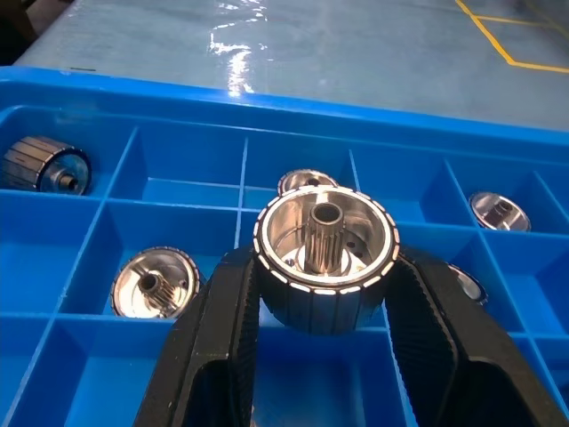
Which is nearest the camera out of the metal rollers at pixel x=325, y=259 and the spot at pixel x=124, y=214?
metal rollers at pixel x=325, y=259
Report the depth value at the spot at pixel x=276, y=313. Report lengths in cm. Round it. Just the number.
9
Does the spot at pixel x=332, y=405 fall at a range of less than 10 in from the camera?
yes
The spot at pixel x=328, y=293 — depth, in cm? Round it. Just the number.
8
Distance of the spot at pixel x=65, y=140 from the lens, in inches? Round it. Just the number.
7
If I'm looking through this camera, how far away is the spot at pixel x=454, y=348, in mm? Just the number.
61
